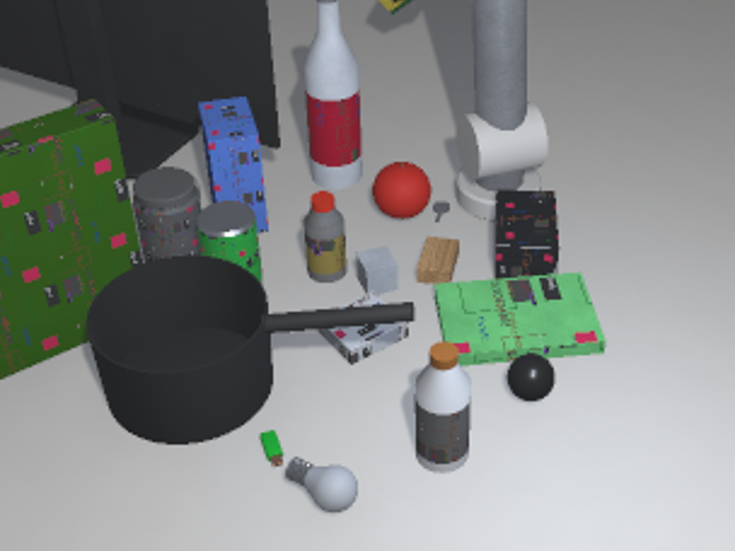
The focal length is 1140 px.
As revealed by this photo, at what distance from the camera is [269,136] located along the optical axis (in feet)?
5.326

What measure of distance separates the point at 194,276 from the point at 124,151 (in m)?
0.428

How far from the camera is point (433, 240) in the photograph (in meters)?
1.538

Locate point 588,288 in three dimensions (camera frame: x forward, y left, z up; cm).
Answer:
(148.9, -29.3, -1.8)

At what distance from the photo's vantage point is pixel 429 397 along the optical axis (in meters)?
1.192

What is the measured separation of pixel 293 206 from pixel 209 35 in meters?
0.264

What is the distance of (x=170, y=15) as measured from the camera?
1582mm

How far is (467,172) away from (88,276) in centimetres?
53.7

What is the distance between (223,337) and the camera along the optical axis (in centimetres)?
143.4

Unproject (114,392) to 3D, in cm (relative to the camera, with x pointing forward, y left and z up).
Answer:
(128.7, 27.7, -12.9)

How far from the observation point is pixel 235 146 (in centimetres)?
150.4

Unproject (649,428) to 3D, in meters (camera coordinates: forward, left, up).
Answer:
(1.296, -0.325, -0.178)

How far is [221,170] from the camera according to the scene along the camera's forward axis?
1.522 m

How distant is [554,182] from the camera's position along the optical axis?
1.678m

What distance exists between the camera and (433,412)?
1.199 m
